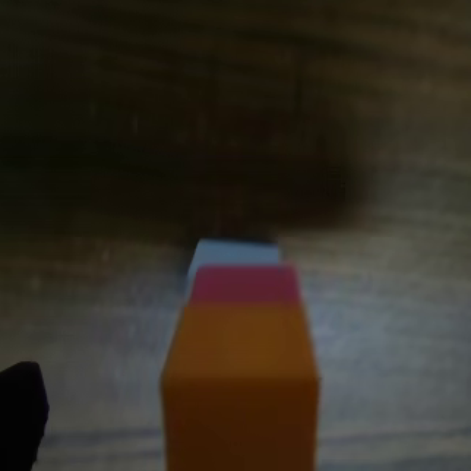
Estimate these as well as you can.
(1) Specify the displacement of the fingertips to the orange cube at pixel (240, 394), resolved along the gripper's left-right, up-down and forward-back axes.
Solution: 4 millimeters left; 15 millimeters up; 14 millimeters back
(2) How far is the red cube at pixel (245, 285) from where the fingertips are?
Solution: 24 millimeters
